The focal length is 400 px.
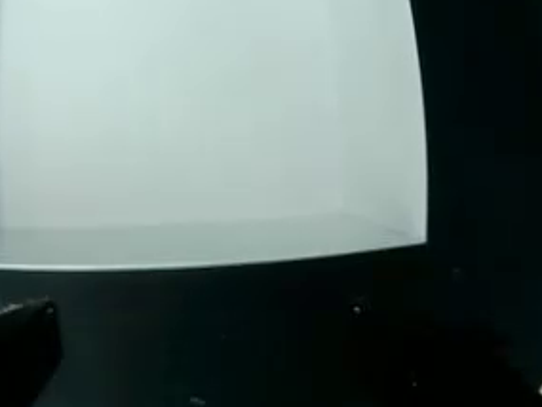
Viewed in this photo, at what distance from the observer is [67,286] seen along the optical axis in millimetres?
326

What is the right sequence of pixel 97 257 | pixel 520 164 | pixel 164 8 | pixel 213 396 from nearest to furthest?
pixel 97 257, pixel 164 8, pixel 213 396, pixel 520 164

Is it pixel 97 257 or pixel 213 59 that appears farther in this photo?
pixel 213 59

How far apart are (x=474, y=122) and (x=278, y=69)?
21.8 cm

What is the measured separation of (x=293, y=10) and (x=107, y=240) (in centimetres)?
25.8

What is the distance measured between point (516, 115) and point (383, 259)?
233 mm

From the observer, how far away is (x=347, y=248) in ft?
0.807

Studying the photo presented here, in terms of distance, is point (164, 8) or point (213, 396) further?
point (213, 396)

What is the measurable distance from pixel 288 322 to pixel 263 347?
33mm

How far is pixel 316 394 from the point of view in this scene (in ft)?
1.251

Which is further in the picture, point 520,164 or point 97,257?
point 520,164

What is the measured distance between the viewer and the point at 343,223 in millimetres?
322

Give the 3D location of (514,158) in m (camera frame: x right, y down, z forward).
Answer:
(0.282, -0.043, 0.399)

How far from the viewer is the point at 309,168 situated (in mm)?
358

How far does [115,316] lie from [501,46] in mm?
498

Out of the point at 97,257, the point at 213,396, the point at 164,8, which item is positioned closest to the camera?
the point at 97,257

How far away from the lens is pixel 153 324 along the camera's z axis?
0.344m

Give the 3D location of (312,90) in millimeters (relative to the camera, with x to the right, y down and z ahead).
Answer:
(39, -100, 351)

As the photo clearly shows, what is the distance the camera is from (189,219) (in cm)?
34.3

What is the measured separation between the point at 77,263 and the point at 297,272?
0.203 m

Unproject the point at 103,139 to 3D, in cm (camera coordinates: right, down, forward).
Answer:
(-14.3, -5.4, 32.2)

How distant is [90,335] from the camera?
334 millimetres

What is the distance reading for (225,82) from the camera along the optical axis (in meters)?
0.336
